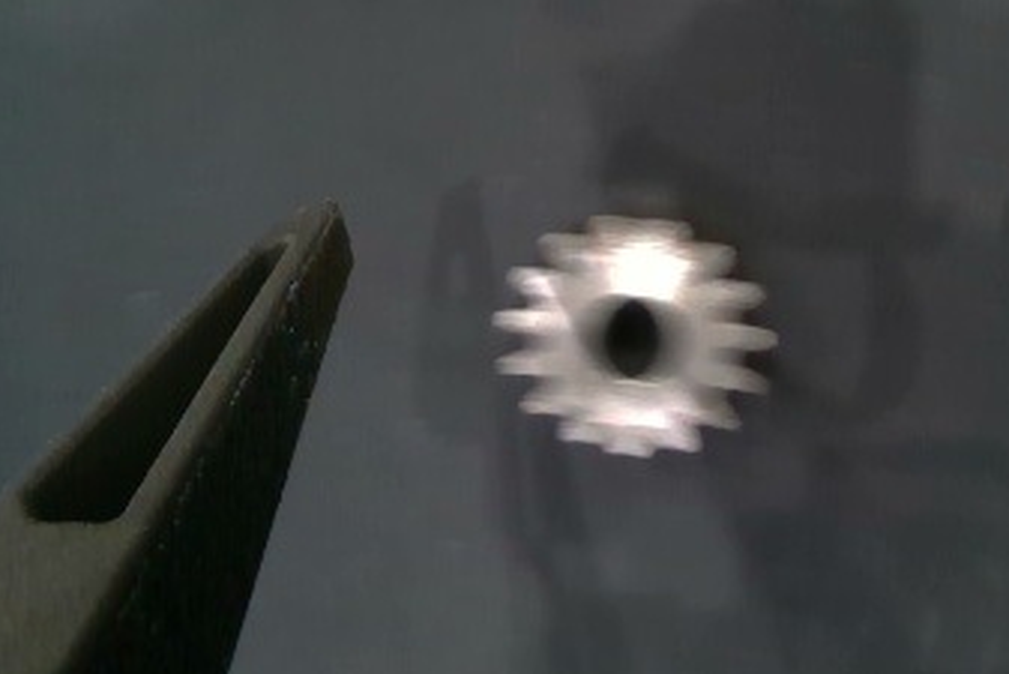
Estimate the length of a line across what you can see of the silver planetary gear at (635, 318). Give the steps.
Real span ≈ 4.0 cm
Endpoints: (623, 454), (644, 224)
Span in the image = √((644 − 623)² + (454 − 224)²) = 231 px
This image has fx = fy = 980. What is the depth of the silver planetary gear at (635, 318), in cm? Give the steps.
Distance = focal length × real span ÷ span in the image = 980 × 4.0 ÷ 231 = 17.0 cm
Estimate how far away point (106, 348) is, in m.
0.198
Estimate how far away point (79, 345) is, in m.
0.198
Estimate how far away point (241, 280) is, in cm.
10.5
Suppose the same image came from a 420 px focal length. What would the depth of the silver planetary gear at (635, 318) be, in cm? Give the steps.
Distance = focal length × real span ÷ span in the image = 420 × 4.0 ÷ 231 = 7.3 cm
